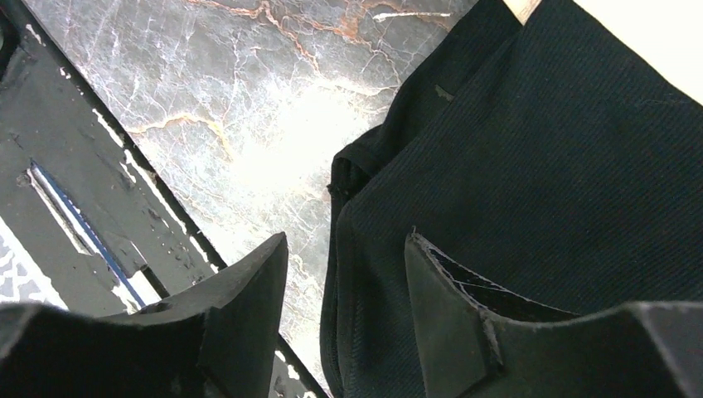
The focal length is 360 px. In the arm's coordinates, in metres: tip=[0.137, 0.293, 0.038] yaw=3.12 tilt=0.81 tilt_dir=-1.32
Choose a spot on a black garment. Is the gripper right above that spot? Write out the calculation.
Black garment: pixel (530, 157)
Spot straight below the gripper: (353, 234)
Gap right in the image ≈ 0.073 m
Gap up in the image ≈ 0.035 m
Image right, in the arm's axes = (cos(yaw), sin(yaw)) = (cos(3.12), sin(3.12)) = (-1.000, 0.022)
Image up, in the arm's axes = (-sin(yaw), cos(yaw)) = (-0.022, -1.000)
Move = gap right × image right + gap up × image up = 0.073 × (-1.000, 0.022) + 0.035 × (-0.022, -1.000) = (-0.074, -0.033) m
Target = tip + move = (0.137, 0.293) + (-0.074, -0.033) = (0.063, 0.260) m
Length of the move = √((-0.074)² + (-0.033)²) = 0.081 m
Lined up (within 0.02 m)? 0.081 ≥ 0.02, so no
